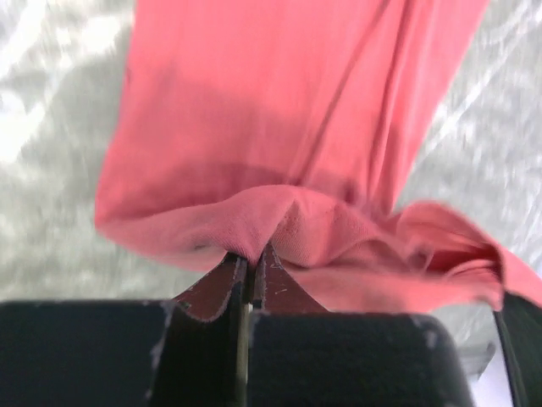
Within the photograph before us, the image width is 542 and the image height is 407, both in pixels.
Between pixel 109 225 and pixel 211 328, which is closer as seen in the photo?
pixel 211 328

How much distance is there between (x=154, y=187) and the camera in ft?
0.678

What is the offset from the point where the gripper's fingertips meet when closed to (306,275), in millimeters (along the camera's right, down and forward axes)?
(30, 28, 68)

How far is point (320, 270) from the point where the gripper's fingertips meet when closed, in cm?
8.5

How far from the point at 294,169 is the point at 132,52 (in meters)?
0.128

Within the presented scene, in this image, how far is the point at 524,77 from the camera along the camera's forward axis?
0.340 metres

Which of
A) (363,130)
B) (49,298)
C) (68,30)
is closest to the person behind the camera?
(68,30)

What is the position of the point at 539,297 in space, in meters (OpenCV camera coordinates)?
(0.152, 0.051, 0.185)

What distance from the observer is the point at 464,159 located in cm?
35.0

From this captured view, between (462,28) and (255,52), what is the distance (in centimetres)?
18.9

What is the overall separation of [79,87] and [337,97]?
167 mm

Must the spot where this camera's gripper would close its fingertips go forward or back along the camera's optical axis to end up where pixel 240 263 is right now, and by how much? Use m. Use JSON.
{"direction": "back", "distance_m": 0.040}

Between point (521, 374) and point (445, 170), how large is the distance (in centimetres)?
21.4

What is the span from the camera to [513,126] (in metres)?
0.368

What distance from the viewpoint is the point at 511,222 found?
462 mm

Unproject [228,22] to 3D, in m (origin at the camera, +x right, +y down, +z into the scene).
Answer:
(-0.024, -0.106, 0.190)

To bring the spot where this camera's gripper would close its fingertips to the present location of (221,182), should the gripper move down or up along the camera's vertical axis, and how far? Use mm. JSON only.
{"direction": "up", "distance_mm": 33}

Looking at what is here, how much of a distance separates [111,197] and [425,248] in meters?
0.204

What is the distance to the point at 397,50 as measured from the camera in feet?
0.814

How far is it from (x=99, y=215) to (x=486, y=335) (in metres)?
0.680

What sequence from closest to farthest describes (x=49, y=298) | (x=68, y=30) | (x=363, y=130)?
(x=68, y=30), (x=49, y=298), (x=363, y=130)

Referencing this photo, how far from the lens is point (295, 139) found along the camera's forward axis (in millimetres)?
240

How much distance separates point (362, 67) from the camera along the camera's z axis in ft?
0.790

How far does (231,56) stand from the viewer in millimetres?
198

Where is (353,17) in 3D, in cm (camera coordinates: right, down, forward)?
(5.7, -12.8, 22.4)

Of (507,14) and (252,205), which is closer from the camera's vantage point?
(252,205)

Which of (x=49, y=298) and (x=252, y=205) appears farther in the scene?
(x=49, y=298)
